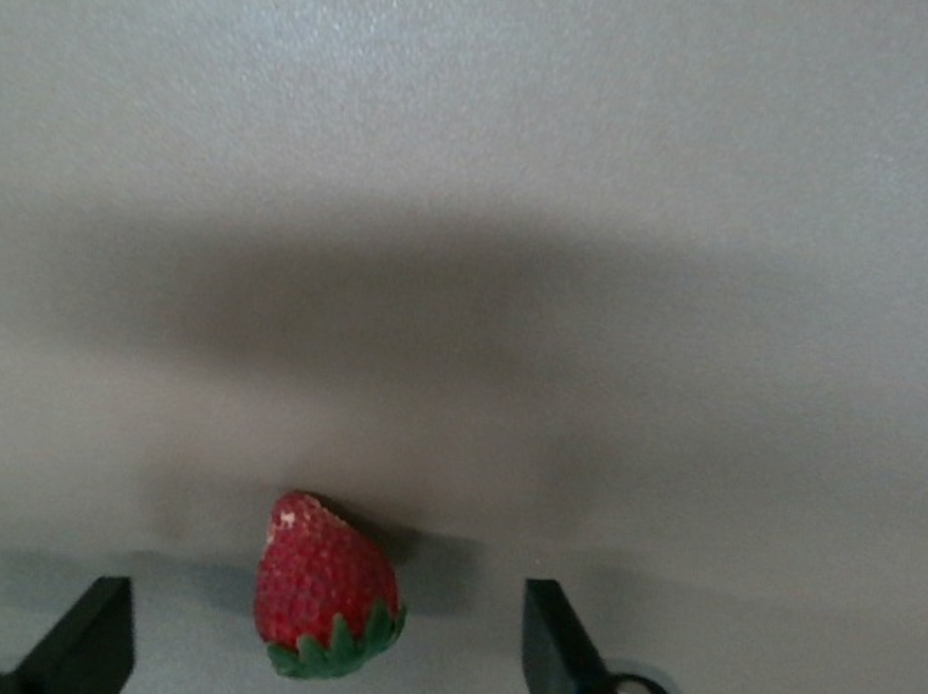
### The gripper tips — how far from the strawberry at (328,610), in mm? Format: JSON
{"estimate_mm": 33}

